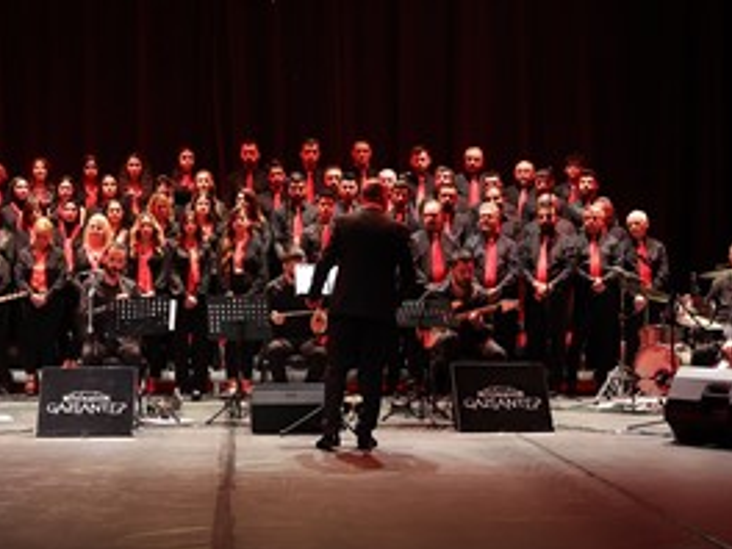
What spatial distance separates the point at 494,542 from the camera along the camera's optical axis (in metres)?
5.88

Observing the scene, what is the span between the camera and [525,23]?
16194mm

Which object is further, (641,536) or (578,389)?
(578,389)

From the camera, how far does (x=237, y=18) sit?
629 inches

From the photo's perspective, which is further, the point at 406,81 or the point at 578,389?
the point at 406,81

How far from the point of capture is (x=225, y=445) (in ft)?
29.5

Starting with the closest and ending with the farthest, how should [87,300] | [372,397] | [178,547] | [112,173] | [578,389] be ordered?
[178,547]
[372,397]
[87,300]
[578,389]
[112,173]

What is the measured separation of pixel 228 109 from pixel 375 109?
1806mm

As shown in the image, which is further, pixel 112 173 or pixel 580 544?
pixel 112 173

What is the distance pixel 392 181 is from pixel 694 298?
9.96ft

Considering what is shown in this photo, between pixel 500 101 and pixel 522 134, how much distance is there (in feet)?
1.64

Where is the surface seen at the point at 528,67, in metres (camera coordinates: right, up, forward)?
(1.94, 2.51, 16.16)

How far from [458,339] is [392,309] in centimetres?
283

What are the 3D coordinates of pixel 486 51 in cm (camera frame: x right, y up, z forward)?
(145, 272, 1619)

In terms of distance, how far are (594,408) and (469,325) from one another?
1.41 meters

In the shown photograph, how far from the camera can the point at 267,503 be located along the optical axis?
6765mm

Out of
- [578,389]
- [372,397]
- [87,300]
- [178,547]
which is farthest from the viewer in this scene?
[578,389]

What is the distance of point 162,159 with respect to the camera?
15956 mm

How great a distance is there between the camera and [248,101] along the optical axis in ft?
52.3

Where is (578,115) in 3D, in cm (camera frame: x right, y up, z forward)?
(252, 192, 1611)

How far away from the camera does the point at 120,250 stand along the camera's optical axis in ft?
37.2

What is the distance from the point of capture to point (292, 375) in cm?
1195

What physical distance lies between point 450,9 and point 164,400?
7.07m
